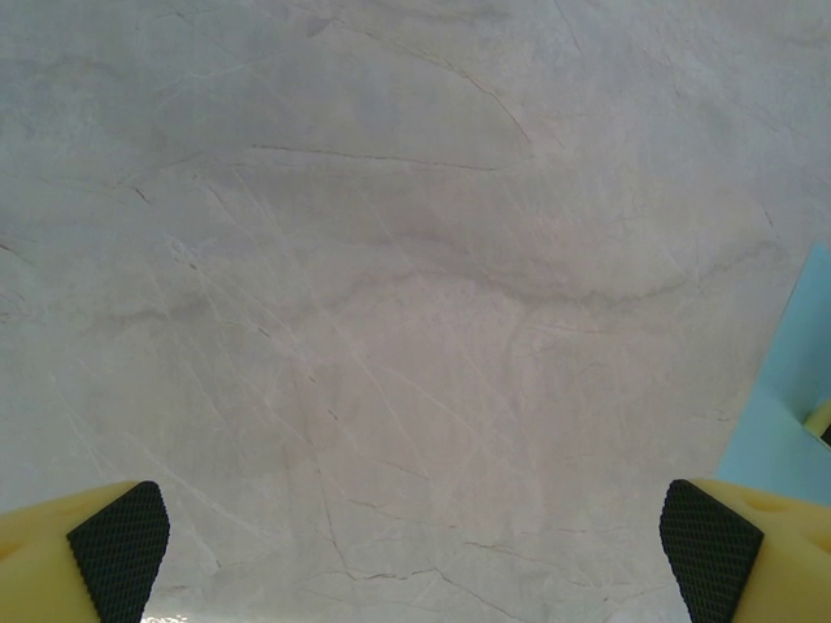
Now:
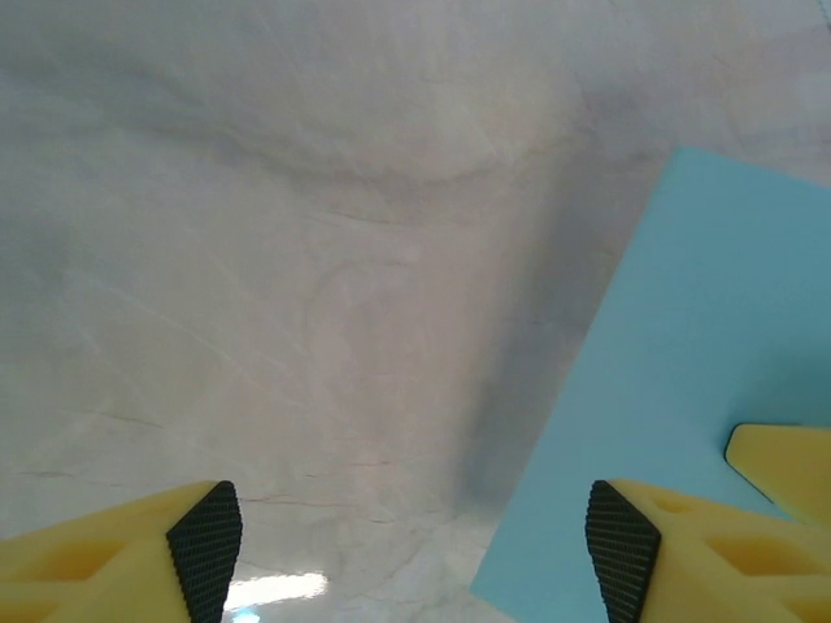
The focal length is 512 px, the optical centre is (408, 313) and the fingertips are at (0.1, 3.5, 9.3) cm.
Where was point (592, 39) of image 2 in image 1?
[773, 165]
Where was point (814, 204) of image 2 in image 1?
out of view
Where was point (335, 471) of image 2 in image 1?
[544, 532]
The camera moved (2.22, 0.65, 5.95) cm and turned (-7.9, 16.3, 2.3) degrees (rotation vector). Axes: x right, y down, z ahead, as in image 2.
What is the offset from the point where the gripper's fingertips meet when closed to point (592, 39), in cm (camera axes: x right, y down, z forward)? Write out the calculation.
Match in image 1: (773, 165)
Lens distortion: small
With the camera's turn undone = (773, 165) rotated by (7.9, -16.3, -2.3) degrees = (591, 101)
Parallax in y = 101 − 39 = 62 px
Pixels from centre = 101 − 313 = -212 px
Depth = (focal length × move down − pixels from centre × move ahead) / parallax = (512 × 0.65 − (-212) × 5.95) / 62 = (332.8 − (-1261.4)) / 62 = 1594.2 / 62 = 25.7 cm
Right of the camera ≈ 9.4 cm
Down from the camera ≈ -14.0 cm
From the fingertips = (right, down, depth) − fingertips = (9.4, -14.0, 25.7) − (0.1, 3.5, 9.3) = (9.3, -17.5, 16.4) cm
Is that point where the fingertips would close? no
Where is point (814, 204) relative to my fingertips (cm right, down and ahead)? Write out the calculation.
Match in image 1: out of view, so can't triangulate
Estimated depth ≈ 19.1 cm
Right of the camera ≈ 15.4 cm
Down from the camera ≈ -4.1 cm
From the fingertips = (right, down, depth) − fingertips = (15.4, -4.1, 19.1) − (0.1, 3.5, 9.3) = (15.3, -7.6, 9.8) cm
Is that point where the fingertips would close? no
